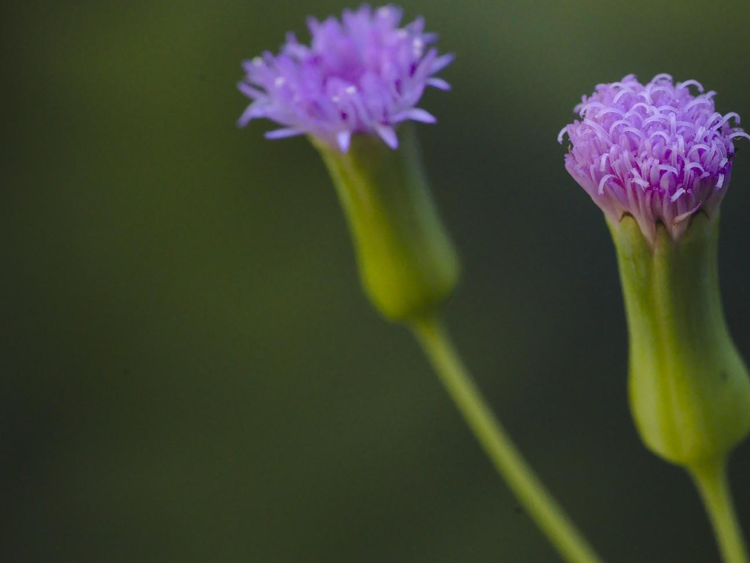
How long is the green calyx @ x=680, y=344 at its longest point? 1.0 centimeters
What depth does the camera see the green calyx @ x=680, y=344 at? 5.9 centimeters
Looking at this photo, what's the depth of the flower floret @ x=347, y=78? 6.4 centimeters
